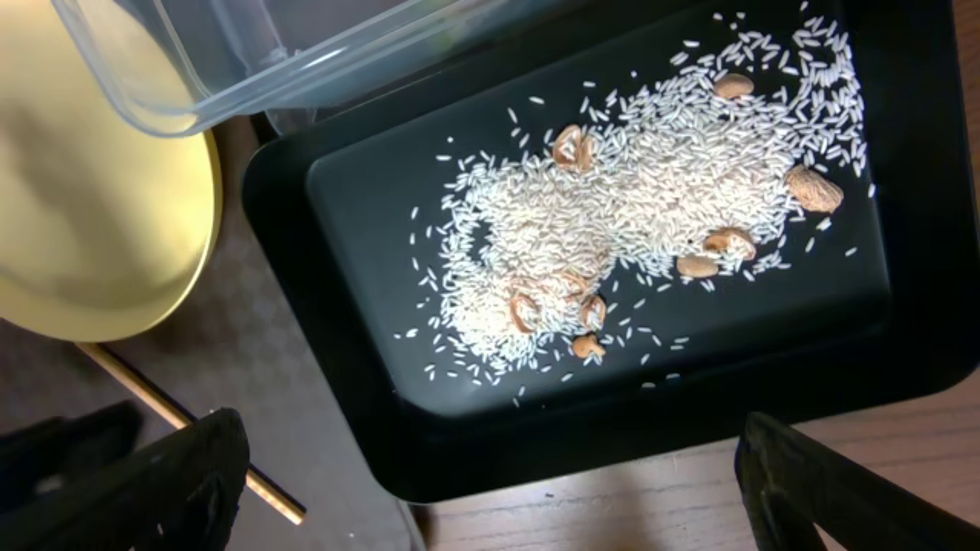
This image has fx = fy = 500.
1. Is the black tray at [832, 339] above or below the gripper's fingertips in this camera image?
Above.
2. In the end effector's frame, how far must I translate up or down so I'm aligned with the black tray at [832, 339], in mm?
Down: 57 millimeters.
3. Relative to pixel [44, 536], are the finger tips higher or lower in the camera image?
Higher.
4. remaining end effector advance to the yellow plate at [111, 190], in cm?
~18.4 centimeters.
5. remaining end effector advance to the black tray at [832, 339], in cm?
~13.3 centimeters.
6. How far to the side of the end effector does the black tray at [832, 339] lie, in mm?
Right: 167 millimeters.
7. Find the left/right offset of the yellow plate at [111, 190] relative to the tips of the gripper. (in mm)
Left: 201 millimeters.
